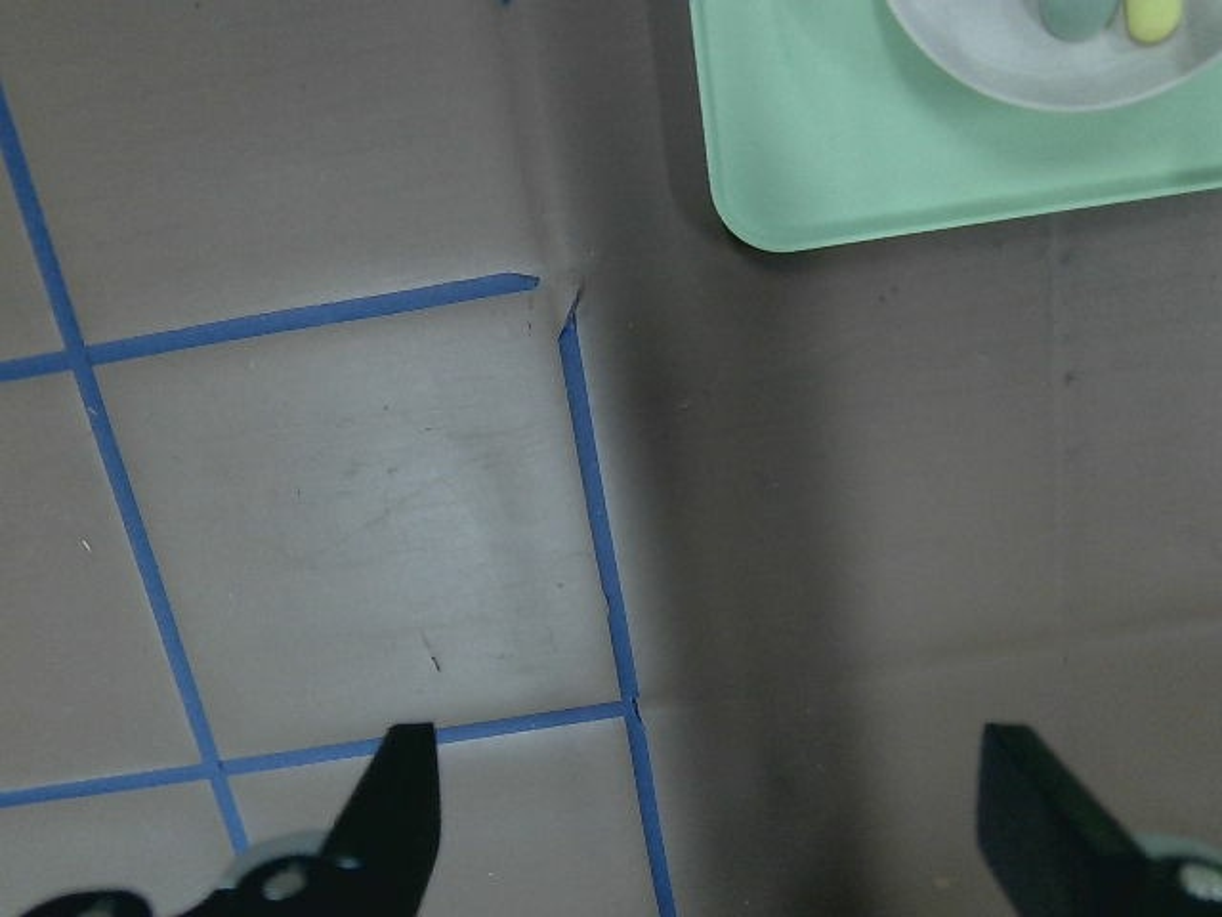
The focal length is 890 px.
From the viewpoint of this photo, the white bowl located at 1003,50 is 40 cm away.
